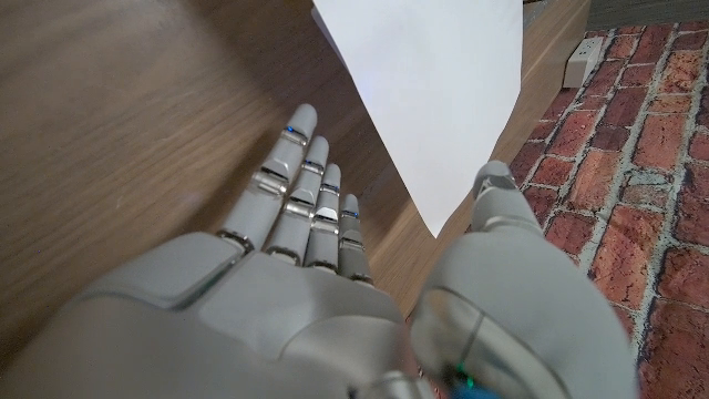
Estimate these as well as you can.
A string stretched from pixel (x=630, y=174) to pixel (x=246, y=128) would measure 0.661 m.
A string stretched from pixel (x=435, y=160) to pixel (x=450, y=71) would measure 0.065 m.
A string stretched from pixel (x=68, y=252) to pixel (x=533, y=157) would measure 0.737 m.
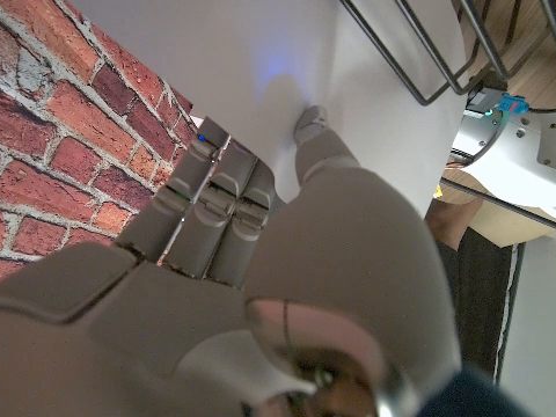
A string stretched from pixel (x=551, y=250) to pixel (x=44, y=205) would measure 2.163 m.
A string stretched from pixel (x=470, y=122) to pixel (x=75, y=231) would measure 0.635 m.
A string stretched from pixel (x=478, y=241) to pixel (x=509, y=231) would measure 0.206 m.
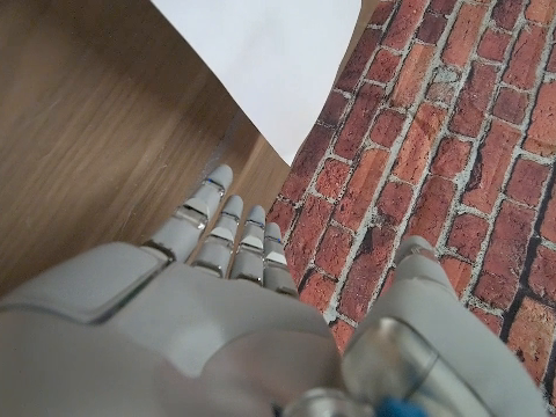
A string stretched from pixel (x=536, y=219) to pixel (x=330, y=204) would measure 0.375 m.
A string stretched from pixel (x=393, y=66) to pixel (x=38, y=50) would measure 0.656 m.
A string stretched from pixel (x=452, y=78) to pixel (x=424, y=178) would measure 0.232 m.
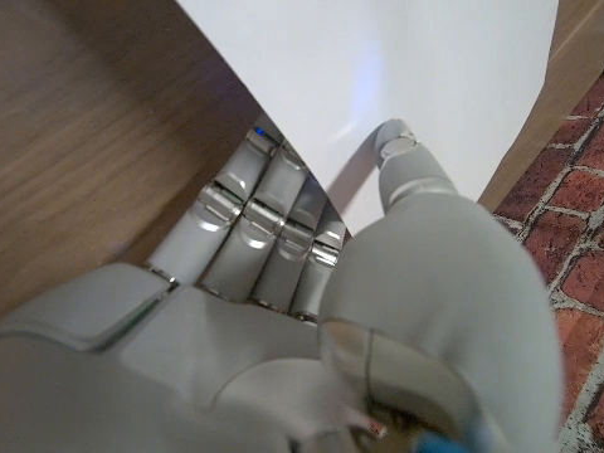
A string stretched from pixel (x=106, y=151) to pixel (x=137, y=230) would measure 0.040 m.
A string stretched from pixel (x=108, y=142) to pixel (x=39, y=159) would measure 0.027 m.
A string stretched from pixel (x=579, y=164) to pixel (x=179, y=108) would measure 0.629 m.
